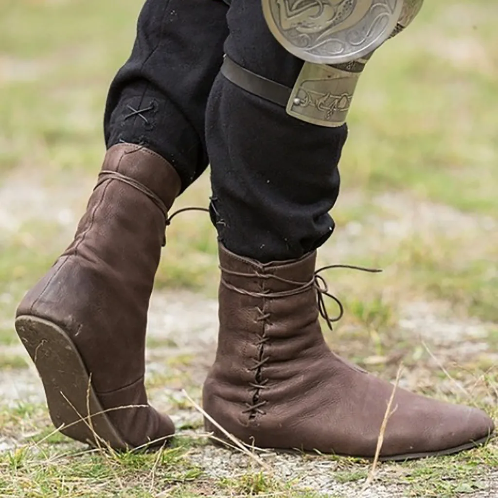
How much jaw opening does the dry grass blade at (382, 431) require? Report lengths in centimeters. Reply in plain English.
The width of the dry grass blade at (382, 431) is 0.4 cm.
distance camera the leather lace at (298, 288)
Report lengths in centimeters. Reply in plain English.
Relative to the camera, the leather lace at (298, 288) sits at a depth of 152.0 cm.
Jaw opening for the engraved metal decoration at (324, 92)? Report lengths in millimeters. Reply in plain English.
The physical width of the engraved metal decoration at (324, 92) comes out to 68 mm.
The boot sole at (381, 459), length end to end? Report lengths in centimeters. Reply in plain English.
Measured along its longest side, the boot sole at (381, 459) is about 28.4 cm.
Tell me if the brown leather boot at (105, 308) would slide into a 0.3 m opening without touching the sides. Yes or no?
Yes
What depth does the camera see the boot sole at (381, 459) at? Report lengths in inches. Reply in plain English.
The boot sole at (381, 459) is at a depth of 59.4 in.
